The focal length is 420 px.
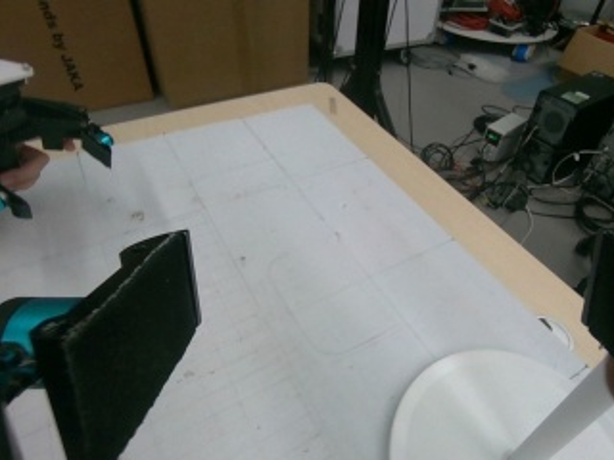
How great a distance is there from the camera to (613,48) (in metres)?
1.87

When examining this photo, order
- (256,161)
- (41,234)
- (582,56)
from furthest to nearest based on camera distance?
1. (582,56)
2. (256,161)
3. (41,234)

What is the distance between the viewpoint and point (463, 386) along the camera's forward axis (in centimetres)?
36.0

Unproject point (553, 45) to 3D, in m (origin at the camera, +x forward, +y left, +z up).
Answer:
(2.498, -1.566, 1.178)

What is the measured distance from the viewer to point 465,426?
0.34m

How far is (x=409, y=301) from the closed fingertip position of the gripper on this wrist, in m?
0.35

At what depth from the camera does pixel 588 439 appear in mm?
324

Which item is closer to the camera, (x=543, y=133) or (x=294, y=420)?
(x=294, y=420)

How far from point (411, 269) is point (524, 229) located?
115.5cm

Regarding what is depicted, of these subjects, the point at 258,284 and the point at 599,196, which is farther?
the point at 599,196

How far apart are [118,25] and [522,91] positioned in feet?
6.40

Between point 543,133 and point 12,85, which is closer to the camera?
point 12,85

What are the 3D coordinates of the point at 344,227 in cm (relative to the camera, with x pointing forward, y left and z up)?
(52.8, -4.9, 0.4)

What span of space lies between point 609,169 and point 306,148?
1370 mm

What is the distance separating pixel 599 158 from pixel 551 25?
4.718 ft

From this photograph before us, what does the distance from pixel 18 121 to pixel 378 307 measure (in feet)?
1.33

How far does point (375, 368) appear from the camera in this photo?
389 millimetres

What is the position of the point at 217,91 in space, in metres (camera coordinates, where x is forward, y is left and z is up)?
(1.978, 0.408, 0.646)

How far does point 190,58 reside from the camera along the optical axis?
5.984 ft

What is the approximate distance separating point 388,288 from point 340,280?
54 millimetres

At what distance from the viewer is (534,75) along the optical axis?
2.24 m

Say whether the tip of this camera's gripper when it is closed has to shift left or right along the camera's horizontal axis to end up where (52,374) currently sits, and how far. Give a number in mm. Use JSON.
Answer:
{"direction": "left", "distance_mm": 52}

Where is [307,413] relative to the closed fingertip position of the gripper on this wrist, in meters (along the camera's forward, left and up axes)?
(0.251, 0.018, -0.153)

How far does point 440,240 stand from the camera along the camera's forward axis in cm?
51.0

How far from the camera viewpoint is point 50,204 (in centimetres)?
56.0

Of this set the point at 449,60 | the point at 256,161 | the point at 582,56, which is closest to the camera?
the point at 256,161

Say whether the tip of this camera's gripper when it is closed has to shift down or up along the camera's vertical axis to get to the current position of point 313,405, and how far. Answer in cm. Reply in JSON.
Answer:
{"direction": "down", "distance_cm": 14.8}
